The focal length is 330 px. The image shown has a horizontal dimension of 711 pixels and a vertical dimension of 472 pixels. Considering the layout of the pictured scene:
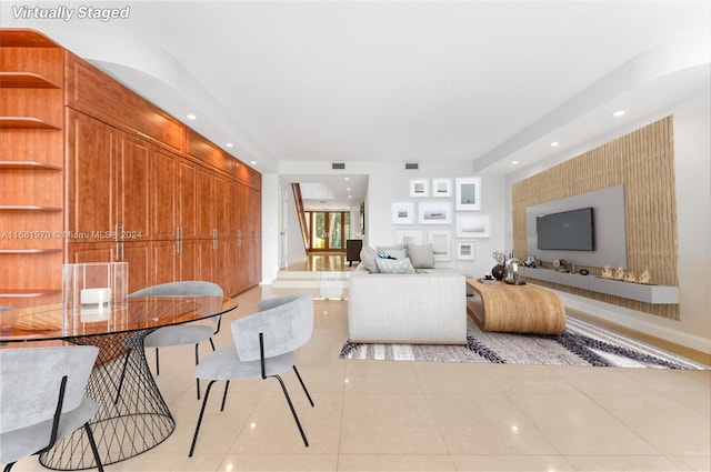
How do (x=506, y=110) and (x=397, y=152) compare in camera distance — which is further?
(x=397, y=152)

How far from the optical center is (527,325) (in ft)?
11.8

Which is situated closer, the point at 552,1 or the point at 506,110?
the point at 552,1

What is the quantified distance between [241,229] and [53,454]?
16.0 ft

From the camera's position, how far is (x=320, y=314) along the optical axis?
4789 mm

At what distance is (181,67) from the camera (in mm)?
3287

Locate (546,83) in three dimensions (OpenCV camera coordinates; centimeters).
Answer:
(208, -166, 366)

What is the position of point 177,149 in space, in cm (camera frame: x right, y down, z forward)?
(-222, -108, 416)

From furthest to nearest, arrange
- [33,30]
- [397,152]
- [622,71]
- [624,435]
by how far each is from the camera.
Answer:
[397,152]
[622,71]
[33,30]
[624,435]

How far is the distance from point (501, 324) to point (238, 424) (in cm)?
281

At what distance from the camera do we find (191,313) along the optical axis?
1670mm

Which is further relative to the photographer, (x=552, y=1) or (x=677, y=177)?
(x=677, y=177)

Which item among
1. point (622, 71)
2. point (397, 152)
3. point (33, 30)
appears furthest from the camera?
point (397, 152)

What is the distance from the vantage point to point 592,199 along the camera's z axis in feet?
15.4

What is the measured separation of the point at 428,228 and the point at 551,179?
8.47 feet

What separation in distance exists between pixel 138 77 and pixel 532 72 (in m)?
3.78

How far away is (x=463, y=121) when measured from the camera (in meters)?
4.88

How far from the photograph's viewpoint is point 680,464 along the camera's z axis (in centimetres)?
165

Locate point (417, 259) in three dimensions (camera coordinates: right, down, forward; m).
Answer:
(1.21, 0.46, 6.55)

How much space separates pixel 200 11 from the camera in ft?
8.14

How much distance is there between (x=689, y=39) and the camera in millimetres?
2746

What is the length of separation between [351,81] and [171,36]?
1687 millimetres

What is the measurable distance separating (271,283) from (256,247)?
34.4 inches
